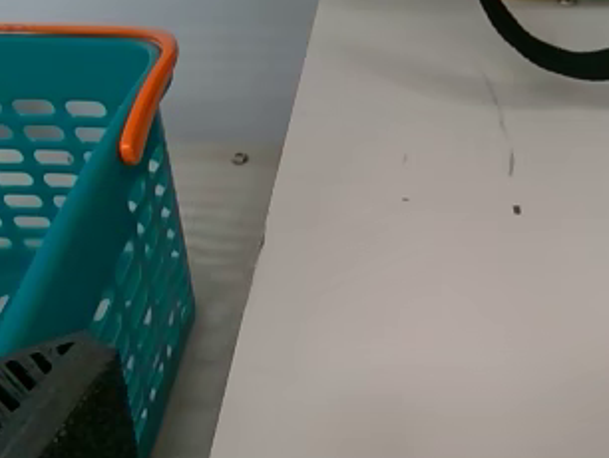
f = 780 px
Question: Which is the closer of the two, the spot at x=528, y=393 or the spot at x=365, y=108?
Answer: The spot at x=528, y=393

Question: Work out how far the spot at x=508, y=110 is from the camera's viewpoint.
Answer: 44.5cm

Question: What's the length of the vector from the spot at x=361, y=206 to the spot at x=528, y=393?
Answer: 13.7cm

Question: Which is further into the scene, the spot at x=518, y=214 or the spot at x=265, y=8?
Answer: The spot at x=265, y=8

